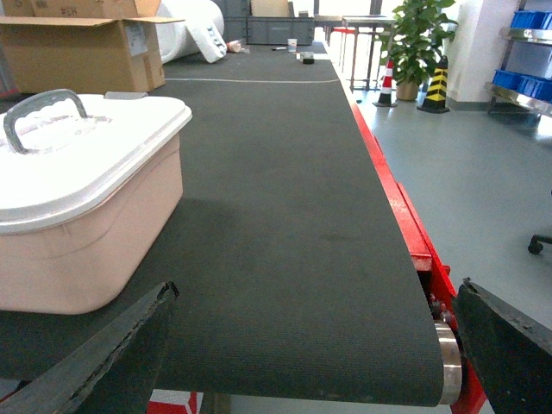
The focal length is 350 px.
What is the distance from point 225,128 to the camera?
3.037 ft

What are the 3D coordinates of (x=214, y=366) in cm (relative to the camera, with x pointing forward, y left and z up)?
(34.2, 6.8, -15.1)

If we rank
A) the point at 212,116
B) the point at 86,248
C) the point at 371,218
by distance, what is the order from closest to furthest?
the point at 86,248, the point at 371,218, the point at 212,116

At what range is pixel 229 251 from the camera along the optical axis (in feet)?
1.52

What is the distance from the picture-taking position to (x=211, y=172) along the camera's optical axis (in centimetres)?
68.4

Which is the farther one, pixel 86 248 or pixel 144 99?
pixel 144 99

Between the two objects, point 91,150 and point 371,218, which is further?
point 371,218

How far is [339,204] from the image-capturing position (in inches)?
22.63

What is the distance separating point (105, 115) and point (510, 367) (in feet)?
1.60

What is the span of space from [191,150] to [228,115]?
0.966 ft

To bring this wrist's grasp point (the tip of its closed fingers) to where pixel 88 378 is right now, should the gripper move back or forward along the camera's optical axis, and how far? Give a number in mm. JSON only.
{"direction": "back", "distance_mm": 34}

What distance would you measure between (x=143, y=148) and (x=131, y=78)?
972mm

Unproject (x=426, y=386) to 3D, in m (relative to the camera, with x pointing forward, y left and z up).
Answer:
(0.330, -0.139, -0.167)

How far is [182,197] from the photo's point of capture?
0.59 metres

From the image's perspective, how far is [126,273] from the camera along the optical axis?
1.257ft

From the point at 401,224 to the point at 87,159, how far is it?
0.42 meters

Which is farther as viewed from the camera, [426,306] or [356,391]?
[426,306]

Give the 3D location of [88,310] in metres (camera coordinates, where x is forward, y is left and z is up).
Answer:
(0.352, 0.199, -0.099)

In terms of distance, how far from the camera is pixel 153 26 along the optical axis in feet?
4.29

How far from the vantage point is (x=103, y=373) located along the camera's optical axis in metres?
0.07

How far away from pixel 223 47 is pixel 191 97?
3.426 ft

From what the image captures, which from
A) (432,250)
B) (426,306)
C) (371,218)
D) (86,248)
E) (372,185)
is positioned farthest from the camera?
(372,185)

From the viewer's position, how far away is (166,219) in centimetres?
50.6

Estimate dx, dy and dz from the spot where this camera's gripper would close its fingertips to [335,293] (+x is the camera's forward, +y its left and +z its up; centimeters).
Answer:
(29.8, -5.3, -6.9)

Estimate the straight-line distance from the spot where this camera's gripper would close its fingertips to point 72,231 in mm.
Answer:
268

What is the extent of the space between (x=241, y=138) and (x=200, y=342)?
23.82 inches

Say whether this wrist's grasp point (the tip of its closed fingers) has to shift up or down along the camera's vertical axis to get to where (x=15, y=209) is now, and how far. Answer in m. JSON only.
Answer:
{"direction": "up", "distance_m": 0.027}
